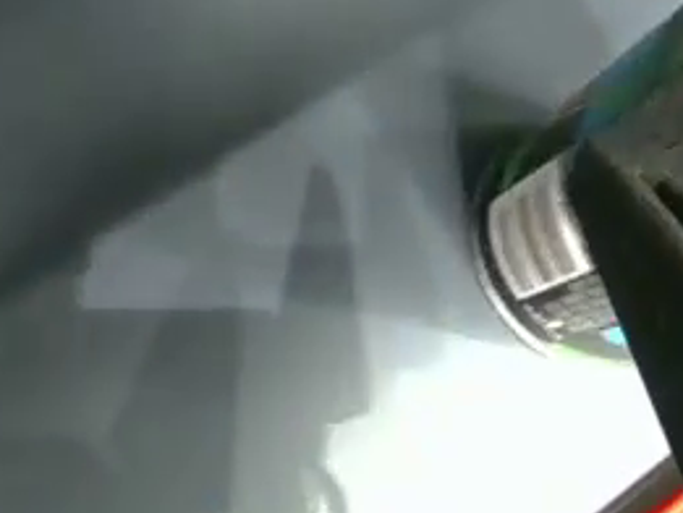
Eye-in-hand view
<question>Based on this photo, what's the distance between the point at (121, 490) and the point at (77, 208) (centimetres)?</question>
<answer>7 centimeters</answer>
<question>What is the depth value of the point at (37, 430) (centimetres)?</question>
<answer>18 centimeters</answer>
<question>What's the distance to the point at (61, 365) from the camera position (centimetres)?</question>
<answer>19 centimeters</answer>
<question>Work out how far the point at (37, 430) is from the point at (14, 11). (in centimetres)</question>
<answer>11 centimeters</answer>
